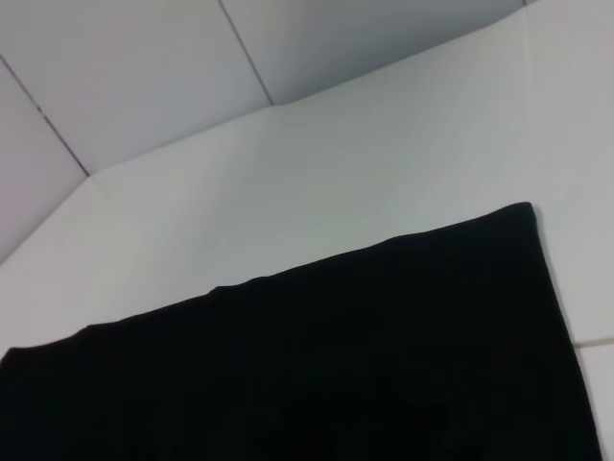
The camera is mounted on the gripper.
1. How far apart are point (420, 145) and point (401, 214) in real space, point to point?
~121 mm
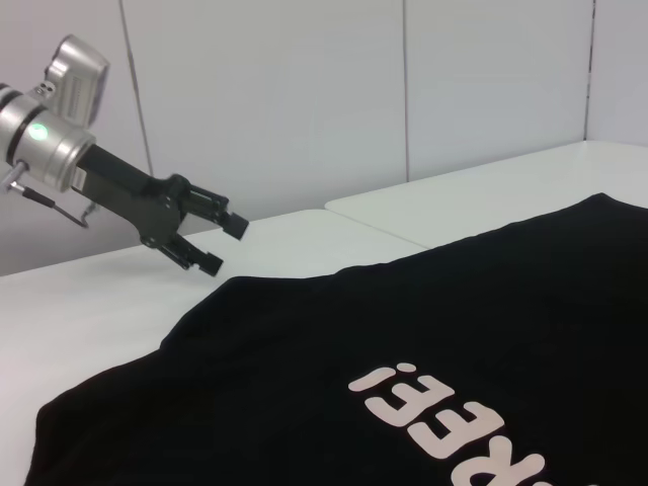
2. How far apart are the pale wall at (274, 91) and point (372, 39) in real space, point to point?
~168 mm
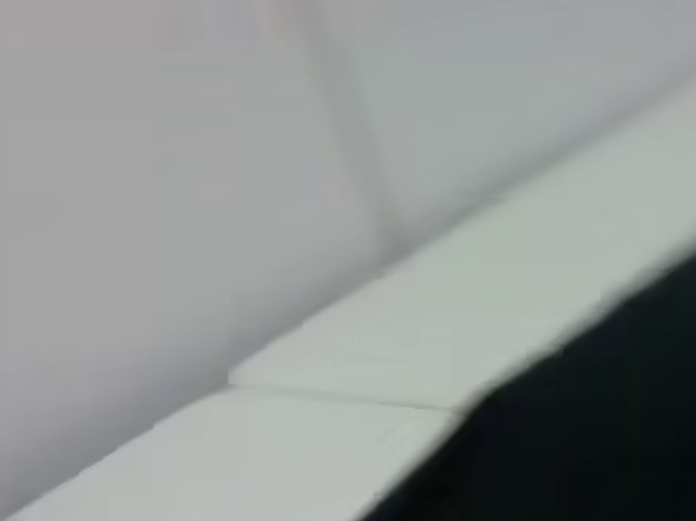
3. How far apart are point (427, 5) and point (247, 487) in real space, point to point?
~425 mm
